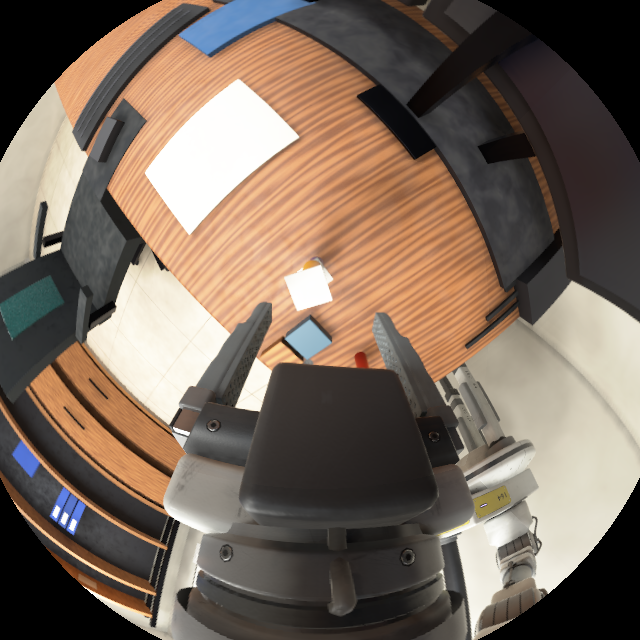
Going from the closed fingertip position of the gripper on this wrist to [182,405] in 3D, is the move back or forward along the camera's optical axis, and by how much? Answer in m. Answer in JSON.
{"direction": "back", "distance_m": 0.104}

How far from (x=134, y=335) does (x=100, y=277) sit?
1027mm

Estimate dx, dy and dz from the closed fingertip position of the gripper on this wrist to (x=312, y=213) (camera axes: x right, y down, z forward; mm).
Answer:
(-14, -157, 127)

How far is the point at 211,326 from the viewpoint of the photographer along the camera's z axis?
1237 millimetres

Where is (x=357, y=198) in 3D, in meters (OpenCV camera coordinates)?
(0.056, -0.182, 0.284)

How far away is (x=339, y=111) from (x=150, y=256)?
1.37m

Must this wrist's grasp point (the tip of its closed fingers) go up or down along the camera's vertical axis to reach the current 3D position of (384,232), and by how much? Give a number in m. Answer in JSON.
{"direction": "up", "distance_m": 0.134}

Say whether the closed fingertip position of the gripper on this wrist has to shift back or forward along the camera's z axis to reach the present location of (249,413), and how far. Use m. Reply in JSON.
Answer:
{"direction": "back", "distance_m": 0.110}

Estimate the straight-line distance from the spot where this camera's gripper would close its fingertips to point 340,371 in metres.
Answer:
0.12

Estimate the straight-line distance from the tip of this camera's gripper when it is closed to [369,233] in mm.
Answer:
205

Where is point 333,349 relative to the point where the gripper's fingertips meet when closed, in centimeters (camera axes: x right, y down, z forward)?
(2.3, 5.8, 23.5)

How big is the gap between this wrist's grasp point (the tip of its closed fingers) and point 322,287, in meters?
0.03

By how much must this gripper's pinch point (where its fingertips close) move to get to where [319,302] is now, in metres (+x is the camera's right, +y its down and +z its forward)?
(-0.003, -0.013, 0.027)

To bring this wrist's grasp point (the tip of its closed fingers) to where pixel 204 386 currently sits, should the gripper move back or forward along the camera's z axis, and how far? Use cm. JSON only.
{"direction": "back", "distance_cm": 9.1}

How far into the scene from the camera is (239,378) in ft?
0.31

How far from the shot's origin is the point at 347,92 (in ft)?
0.65

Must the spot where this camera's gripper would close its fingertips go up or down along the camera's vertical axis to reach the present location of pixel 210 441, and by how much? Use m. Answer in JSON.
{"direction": "down", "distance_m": 0.036}

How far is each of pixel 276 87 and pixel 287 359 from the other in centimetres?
48.5

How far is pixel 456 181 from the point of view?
25.2 centimetres

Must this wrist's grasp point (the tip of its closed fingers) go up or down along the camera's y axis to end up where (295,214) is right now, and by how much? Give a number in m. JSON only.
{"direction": "up", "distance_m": 0.157}
